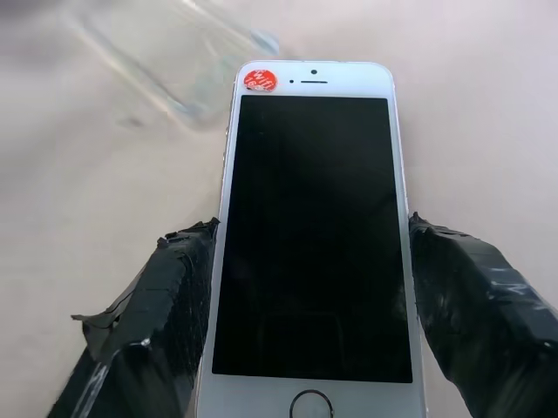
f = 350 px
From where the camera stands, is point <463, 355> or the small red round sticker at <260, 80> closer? Point <463, 355>.
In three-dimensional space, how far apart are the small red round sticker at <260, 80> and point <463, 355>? Around 0.105 m.
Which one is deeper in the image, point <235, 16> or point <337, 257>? Point <235, 16>.
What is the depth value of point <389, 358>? Around 0.084 m.
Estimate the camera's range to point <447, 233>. Around 0.085 m.
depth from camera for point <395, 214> Around 0.099 m.
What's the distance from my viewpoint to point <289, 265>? Around 0.096 m.
